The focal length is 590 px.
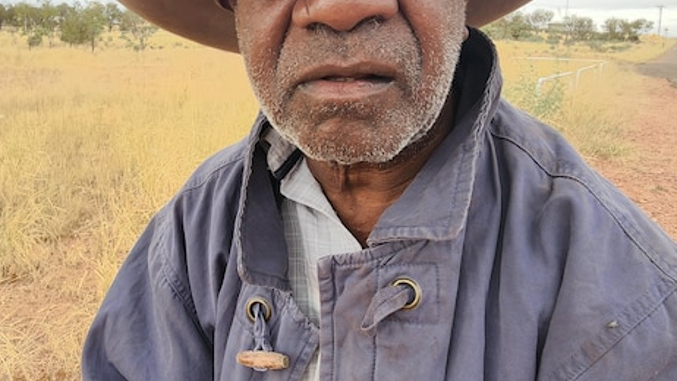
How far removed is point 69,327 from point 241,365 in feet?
8.63

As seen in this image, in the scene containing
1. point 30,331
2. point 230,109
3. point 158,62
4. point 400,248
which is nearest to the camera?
point 400,248

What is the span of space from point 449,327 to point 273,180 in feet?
1.98

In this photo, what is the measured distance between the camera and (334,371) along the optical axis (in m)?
1.17

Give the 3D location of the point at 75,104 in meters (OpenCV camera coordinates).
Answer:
(-5.34, -1.72, 11.18)

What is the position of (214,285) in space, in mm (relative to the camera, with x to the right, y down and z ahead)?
(-303, 226, 1418)

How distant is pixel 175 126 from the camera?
762 centimetres

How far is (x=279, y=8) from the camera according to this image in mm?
1312

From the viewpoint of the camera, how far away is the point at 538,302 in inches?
44.6

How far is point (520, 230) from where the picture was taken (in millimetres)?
1192

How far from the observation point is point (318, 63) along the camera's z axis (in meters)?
1.25

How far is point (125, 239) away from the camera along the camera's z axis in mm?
4348

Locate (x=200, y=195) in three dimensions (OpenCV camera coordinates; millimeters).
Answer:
(-374, 14, 1547)

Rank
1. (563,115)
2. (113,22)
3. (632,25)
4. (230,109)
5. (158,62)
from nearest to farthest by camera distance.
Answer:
(230,109)
(563,115)
(158,62)
(113,22)
(632,25)

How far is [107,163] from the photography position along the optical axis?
22.0ft

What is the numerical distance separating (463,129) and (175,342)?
83 centimetres

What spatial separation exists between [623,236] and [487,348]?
1.04 feet

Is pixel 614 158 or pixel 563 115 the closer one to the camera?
pixel 614 158

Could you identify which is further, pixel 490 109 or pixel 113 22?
pixel 113 22

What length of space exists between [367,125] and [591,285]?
49 centimetres

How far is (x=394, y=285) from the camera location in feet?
3.74

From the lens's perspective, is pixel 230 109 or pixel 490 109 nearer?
pixel 490 109

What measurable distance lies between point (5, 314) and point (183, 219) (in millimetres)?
2825
